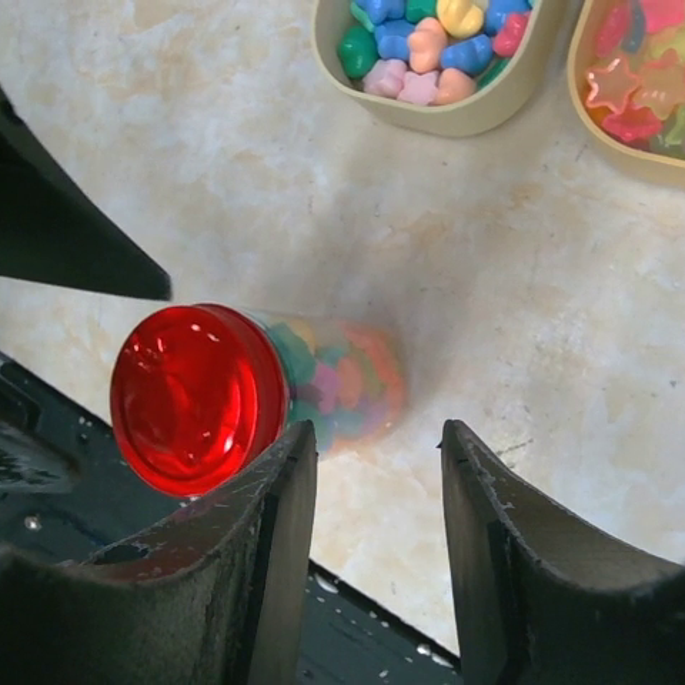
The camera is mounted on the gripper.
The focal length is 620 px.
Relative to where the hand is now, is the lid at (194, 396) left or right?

Left

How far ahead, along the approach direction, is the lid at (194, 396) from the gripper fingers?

About 1.3 in

